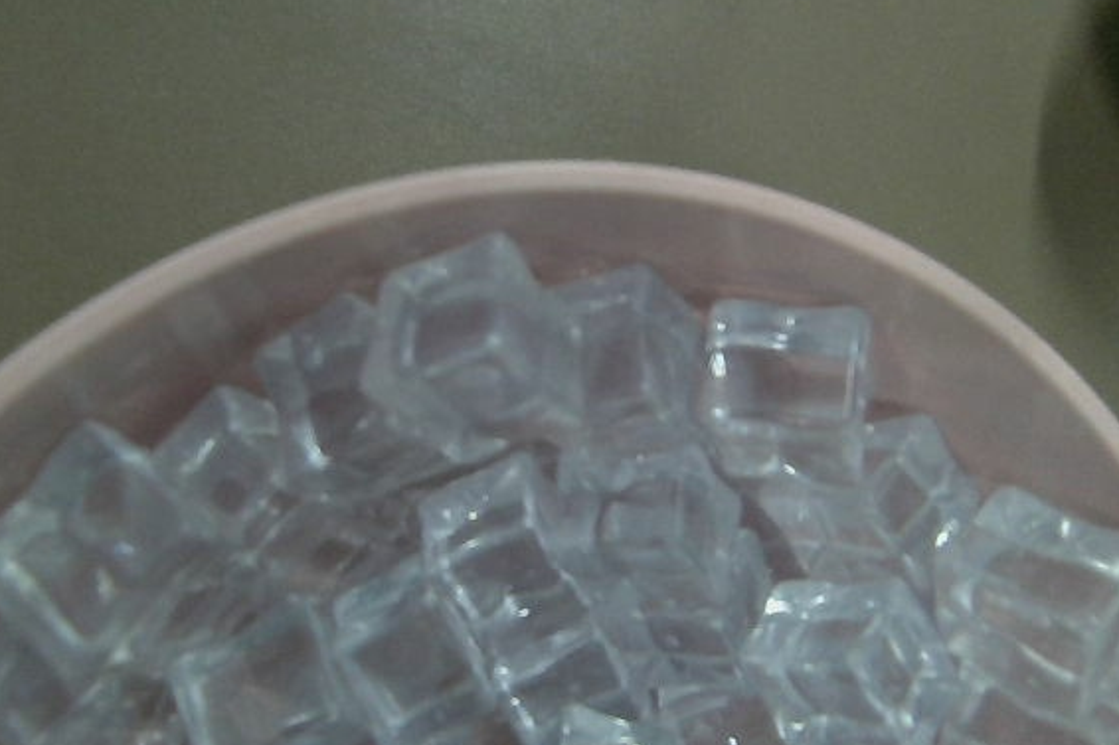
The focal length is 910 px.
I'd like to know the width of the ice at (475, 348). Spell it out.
Three centimetres.
